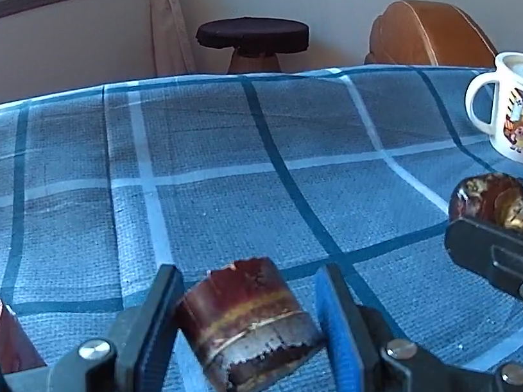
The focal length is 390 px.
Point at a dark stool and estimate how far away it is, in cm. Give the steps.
Position in the image: (257, 38)
Edge pixels: (206, 47), (308, 42)
Apparent size = √((308 − 206)² + (47 − 42)²) = 102 px
Physical size ≈ 52.7 cm
Depth = focal length × physical size / apparent size = 390 × 52.7 / 102 = 201.5 cm
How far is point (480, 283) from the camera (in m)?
0.205
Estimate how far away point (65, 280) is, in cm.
21.4
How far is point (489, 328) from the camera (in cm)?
17.5
